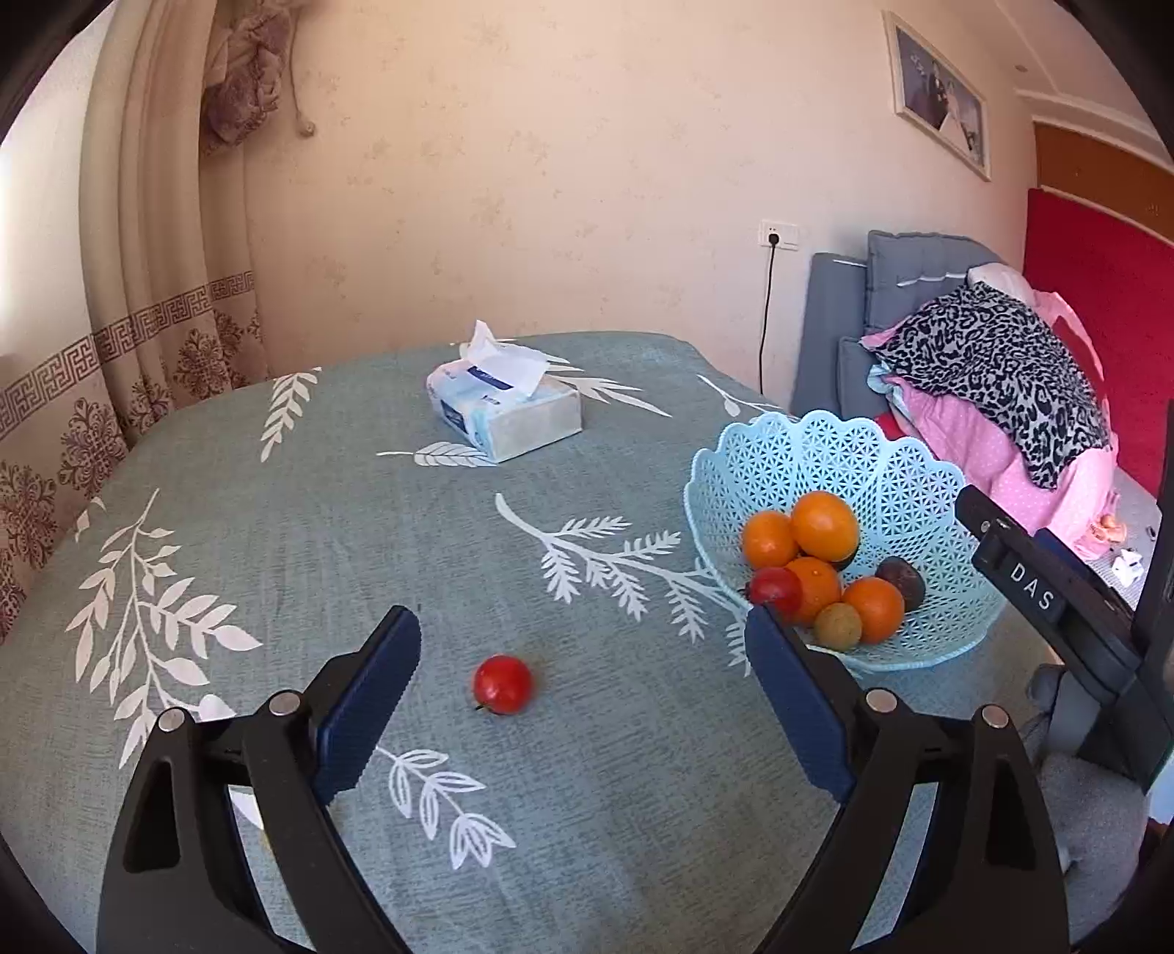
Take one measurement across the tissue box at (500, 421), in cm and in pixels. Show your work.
True size ≈ 6.6 cm
Endpoints: (492, 461), (508, 384)
Apparent size = √((508 − 492)² + (461 − 384)²) = 79 px
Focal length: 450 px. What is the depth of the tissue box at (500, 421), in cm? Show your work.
Distance from the camera = focal length × true size ÷ apparent size = 450 × 6.6 ÷ 79 = 37.6 cm
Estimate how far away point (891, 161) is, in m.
1.162
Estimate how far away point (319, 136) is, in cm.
71.0
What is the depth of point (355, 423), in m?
0.413
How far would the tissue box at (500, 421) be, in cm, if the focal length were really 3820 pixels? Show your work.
Distance from the camera = focal length × true size ÷ apparent size = 3820 × 6.6 ÷ 79 = 319.1 cm
